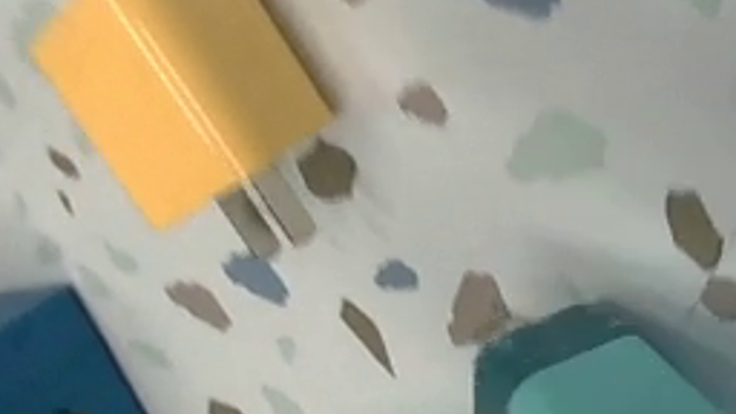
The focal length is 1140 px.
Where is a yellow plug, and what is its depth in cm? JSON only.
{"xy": [168, 61], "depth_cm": 18.8}
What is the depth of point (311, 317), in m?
0.246
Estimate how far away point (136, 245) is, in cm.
27.3
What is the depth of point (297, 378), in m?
0.262
